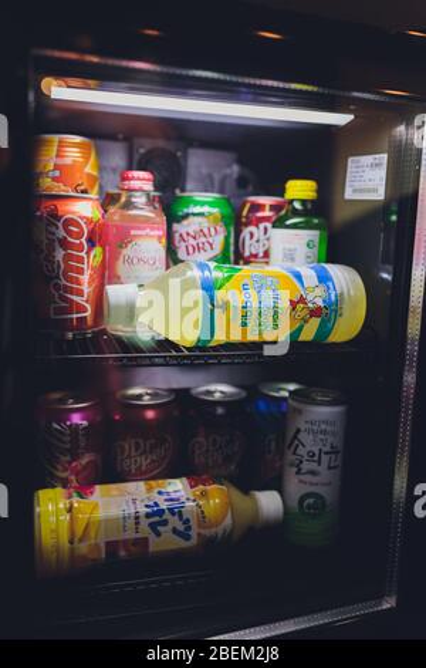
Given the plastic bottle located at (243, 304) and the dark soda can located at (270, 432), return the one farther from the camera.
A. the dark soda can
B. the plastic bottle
A
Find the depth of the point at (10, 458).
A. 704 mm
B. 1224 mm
A
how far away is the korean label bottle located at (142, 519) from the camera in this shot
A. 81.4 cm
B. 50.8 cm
A
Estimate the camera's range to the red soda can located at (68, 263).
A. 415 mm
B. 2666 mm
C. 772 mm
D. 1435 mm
C
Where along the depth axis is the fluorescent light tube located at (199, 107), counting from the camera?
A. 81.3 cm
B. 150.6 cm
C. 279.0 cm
A
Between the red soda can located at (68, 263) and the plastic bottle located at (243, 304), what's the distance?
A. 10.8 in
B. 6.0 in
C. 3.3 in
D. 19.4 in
B
